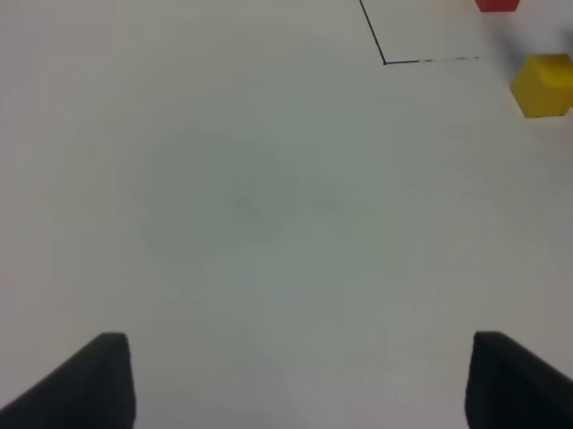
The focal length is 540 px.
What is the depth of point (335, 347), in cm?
35.4
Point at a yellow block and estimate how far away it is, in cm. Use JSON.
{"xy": [542, 88], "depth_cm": 46.7}
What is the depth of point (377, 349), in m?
0.355
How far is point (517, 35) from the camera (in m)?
0.561
